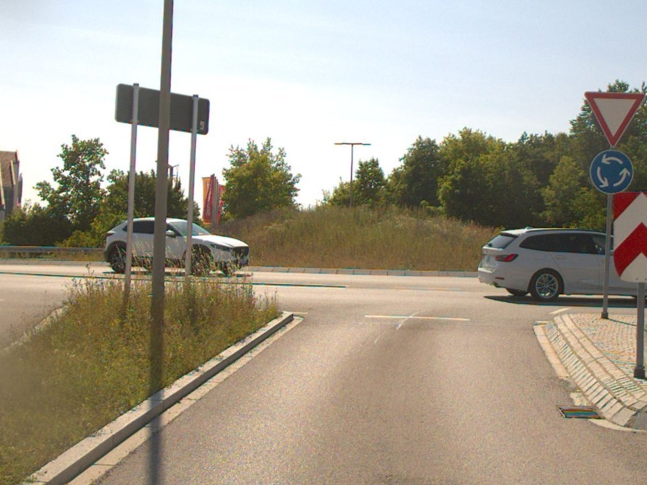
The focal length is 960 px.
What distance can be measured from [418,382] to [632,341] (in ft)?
10.4

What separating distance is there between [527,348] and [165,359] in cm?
501

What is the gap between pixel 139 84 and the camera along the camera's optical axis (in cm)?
1316

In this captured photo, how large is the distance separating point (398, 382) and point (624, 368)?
6.66ft

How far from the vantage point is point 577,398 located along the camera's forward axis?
27.0 ft

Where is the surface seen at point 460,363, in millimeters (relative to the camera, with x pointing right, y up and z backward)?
(1453, -1221, -10143)

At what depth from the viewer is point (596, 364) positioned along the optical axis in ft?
30.3

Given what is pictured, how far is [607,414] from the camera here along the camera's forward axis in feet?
25.0

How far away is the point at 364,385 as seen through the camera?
28.6 feet

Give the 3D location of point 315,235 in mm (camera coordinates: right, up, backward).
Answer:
(-314, 286, -39004)

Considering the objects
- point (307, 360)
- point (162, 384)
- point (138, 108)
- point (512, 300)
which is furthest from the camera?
point (512, 300)

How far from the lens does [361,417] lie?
738 cm

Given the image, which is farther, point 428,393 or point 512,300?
point 512,300

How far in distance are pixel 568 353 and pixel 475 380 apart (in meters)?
2.11

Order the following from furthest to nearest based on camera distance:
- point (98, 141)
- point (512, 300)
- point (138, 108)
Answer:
1. point (98, 141)
2. point (512, 300)
3. point (138, 108)

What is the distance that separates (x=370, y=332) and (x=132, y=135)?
13.5 feet

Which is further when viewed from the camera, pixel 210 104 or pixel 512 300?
pixel 512 300

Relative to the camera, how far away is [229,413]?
7.44m

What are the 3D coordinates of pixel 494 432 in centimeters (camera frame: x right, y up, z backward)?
(126, -133, -707)

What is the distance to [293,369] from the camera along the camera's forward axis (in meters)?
9.41

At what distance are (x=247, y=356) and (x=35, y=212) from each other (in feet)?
207

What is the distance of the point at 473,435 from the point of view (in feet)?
22.0

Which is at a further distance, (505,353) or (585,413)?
(505,353)
